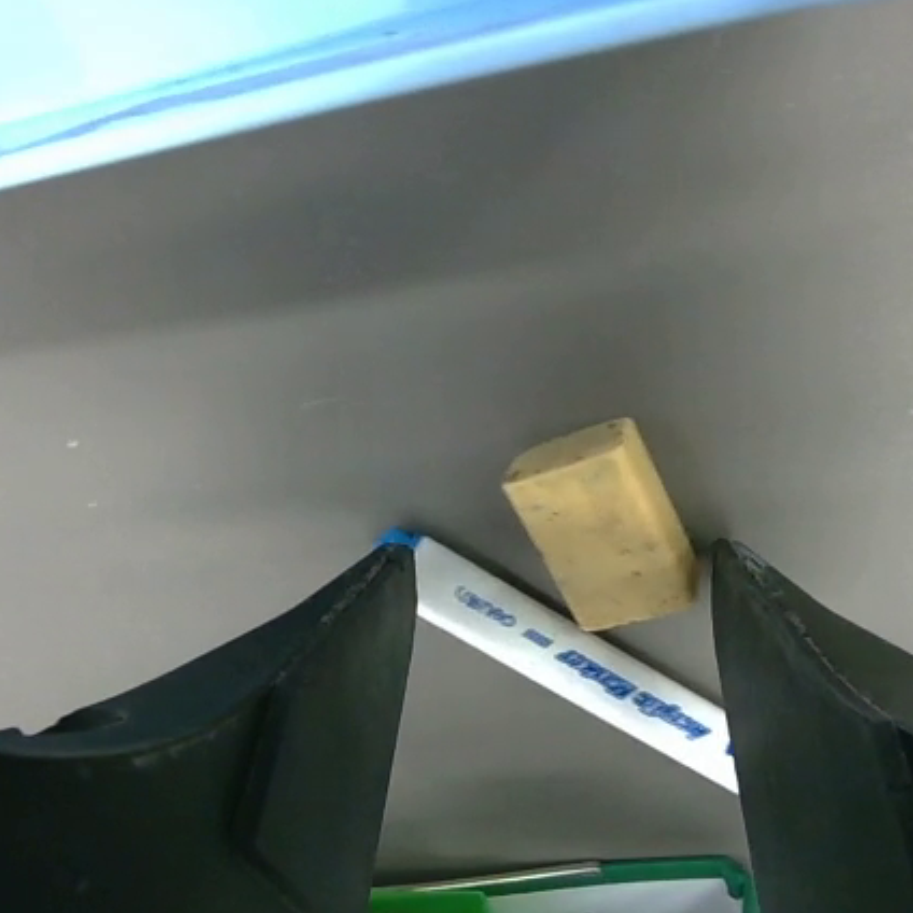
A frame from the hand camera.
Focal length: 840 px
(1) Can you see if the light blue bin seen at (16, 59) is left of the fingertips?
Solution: Yes
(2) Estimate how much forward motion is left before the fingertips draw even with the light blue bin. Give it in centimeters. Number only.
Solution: 4.6
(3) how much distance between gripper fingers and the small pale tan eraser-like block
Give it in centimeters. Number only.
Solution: 1.9
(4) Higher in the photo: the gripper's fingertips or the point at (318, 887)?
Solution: The gripper's fingertips
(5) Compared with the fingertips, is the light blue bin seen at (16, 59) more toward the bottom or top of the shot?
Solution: Top
